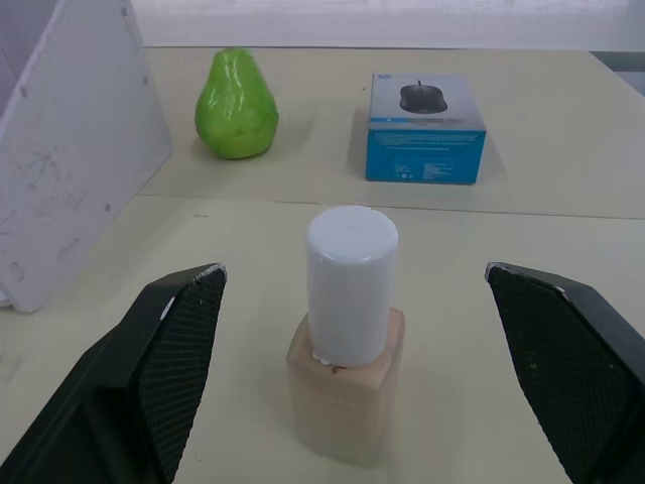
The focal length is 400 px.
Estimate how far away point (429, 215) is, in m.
0.272
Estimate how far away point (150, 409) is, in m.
0.062
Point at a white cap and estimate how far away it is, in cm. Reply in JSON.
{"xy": [353, 241], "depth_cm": 10.0}
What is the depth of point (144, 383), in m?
0.060
